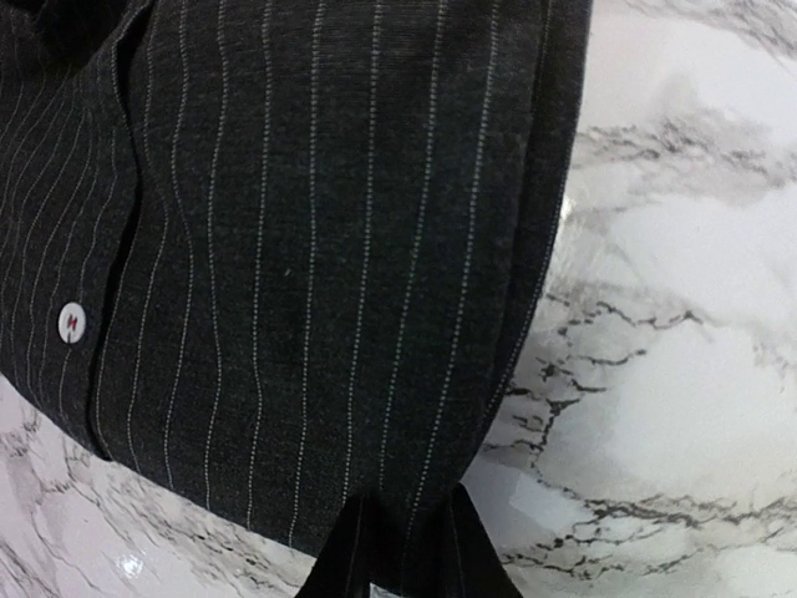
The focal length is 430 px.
Question: Would going 5.4 cm forward leave the gripper's fingertips short of the cloth @ [292, 202]?
Answer: No.

Question: Gripper fingertips to the white button, straight line: at most 30 cm?
Answer: Yes.

Question: Horizontally in the photo, is the path from the white button to the cloth @ [292, 202] to the right or to the left?
Answer: right

Question: which way does the cloth @ [292, 202] move in the image to get to the white button, up or down?
Answer: down

